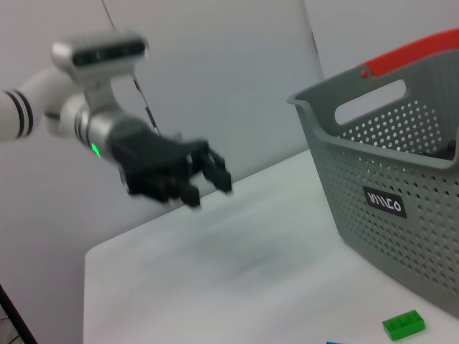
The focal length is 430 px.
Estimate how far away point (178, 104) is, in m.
0.888
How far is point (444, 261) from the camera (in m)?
0.357
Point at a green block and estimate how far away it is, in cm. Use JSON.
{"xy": [403, 324], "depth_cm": 38.5}
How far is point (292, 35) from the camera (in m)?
0.912
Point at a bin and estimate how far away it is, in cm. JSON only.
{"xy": [386, 165], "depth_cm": 37.3}
